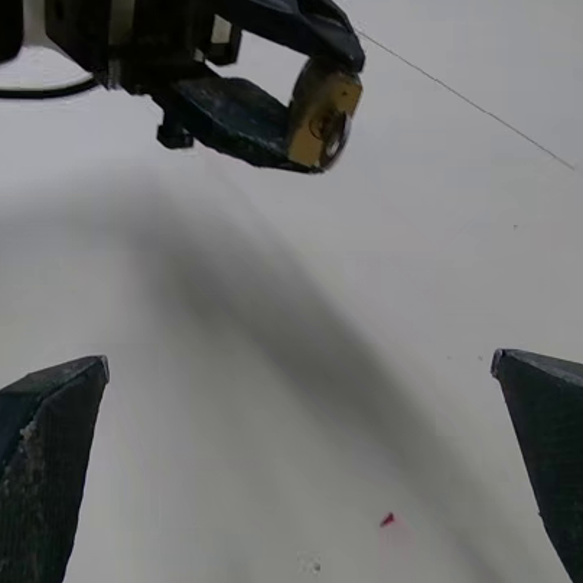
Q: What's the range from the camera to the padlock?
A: 14 centimetres.
